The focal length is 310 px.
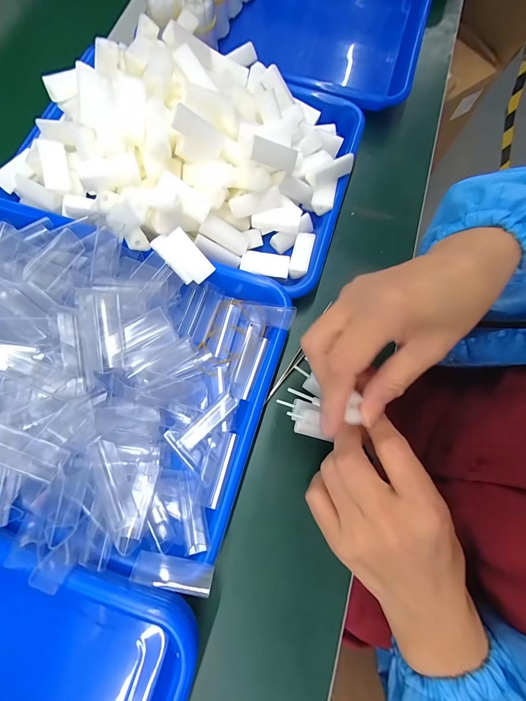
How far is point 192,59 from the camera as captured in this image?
263mm

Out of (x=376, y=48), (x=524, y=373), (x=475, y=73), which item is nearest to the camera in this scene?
(x=524, y=373)

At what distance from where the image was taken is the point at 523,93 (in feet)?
4.167

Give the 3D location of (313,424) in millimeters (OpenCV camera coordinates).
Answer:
(36, 54, 230)

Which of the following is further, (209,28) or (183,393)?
(209,28)

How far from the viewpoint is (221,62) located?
30.6 cm

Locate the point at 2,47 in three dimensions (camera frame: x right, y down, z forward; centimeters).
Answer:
(-120.4, -139.9, 136.5)

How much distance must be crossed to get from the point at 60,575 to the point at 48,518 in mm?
37

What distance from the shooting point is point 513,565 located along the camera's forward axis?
0.633ft

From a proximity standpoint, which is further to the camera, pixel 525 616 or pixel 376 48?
pixel 376 48

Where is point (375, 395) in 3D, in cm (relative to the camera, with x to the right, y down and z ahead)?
(7.0, 2.8, 19.6)

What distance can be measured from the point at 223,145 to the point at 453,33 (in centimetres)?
40.6

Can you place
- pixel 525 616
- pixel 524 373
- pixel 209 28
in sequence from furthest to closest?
pixel 209 28 → pixel 524 373 → pixel 525 616

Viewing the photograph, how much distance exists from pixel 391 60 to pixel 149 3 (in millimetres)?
414

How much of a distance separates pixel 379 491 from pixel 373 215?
28.0 cm

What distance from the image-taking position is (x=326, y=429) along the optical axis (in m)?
0.190

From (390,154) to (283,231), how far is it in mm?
181

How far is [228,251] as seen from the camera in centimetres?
29.1

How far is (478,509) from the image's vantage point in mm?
217

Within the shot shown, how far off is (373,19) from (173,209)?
50.0 cm

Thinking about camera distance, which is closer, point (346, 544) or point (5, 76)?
point (346, 544)

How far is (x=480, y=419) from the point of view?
25.6 cm

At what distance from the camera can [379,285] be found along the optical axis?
0.568 feet
